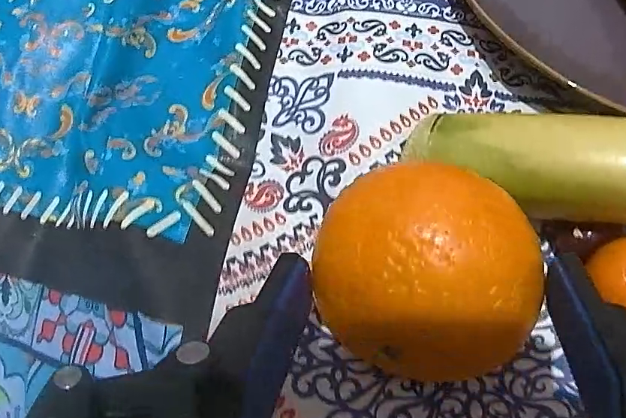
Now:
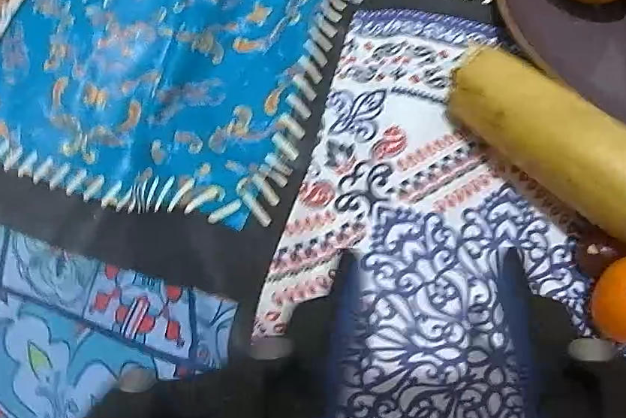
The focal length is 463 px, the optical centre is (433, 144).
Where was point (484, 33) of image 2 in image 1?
[437, 3]
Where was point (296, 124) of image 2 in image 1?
[235, 119]
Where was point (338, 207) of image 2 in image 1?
[288, 208]
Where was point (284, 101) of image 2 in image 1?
[221, 94]
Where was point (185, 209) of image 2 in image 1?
[121, 224]
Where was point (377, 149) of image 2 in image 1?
[327, 142]
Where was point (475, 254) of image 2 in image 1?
hidden
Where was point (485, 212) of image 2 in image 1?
hidden
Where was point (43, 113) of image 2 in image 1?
out of view
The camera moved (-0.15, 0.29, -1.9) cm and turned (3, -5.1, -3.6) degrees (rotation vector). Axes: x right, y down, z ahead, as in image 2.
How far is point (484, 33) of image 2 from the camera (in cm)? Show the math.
Match in image 1: (437, 3)
Lens distortion: small
With the camera's turn undone = (437, 3) rotated by (-3, 5.1, 3.6) degrees = (486, 30)
Disparity in y = 30 - 33 = -3 px, too small to triangulate
Estimated depth ≈ 23.5 cm
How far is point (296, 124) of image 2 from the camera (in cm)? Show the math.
Match in image 1: (235, 119)
Lens distortion: too large to triangulate
Estimated depth ≈ 20.0 cm
